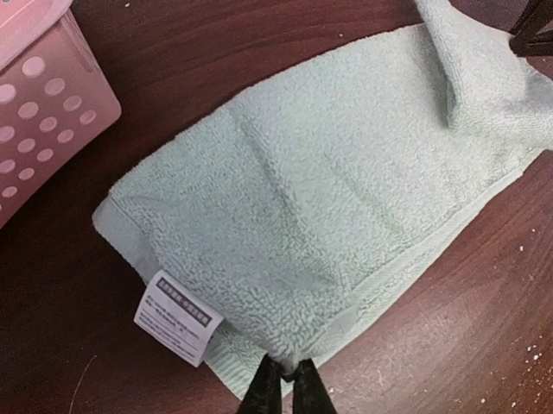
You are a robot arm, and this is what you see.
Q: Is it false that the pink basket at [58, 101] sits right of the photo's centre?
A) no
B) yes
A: B
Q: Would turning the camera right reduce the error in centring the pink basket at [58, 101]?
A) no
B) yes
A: A
